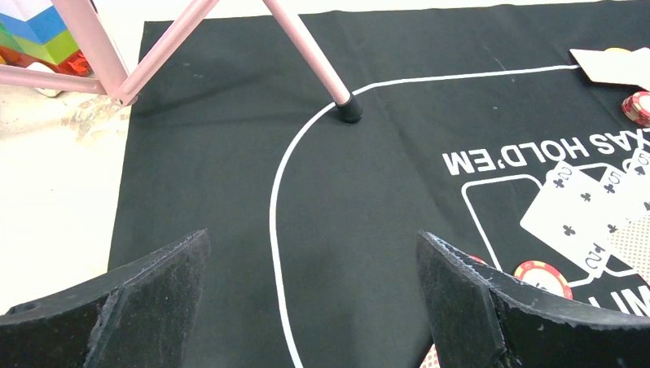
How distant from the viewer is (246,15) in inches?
15.46

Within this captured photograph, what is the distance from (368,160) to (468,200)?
0.085 m

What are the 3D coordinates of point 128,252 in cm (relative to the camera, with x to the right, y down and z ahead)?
(-13.2, 4.6, 23.5)

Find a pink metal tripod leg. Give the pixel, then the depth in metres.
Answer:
(305, 47), 0.245 metres

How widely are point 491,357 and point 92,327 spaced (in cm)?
9.1

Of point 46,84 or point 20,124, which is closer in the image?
point 46,84

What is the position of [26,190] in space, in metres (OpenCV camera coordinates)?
(-0.218, 0.005, 0.256)

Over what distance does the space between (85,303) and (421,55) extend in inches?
14.60

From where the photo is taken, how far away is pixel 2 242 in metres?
0.234

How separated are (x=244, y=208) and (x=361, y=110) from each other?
0.429 ft

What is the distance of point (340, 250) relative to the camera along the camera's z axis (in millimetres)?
245

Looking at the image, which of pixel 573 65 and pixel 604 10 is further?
pixel 604 10

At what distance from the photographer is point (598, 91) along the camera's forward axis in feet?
1.169

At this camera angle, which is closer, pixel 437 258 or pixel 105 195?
pixel 437 258

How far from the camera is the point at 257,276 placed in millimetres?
231

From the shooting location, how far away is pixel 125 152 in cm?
28.0

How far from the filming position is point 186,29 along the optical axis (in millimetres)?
222

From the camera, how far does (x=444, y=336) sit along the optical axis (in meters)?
0.115
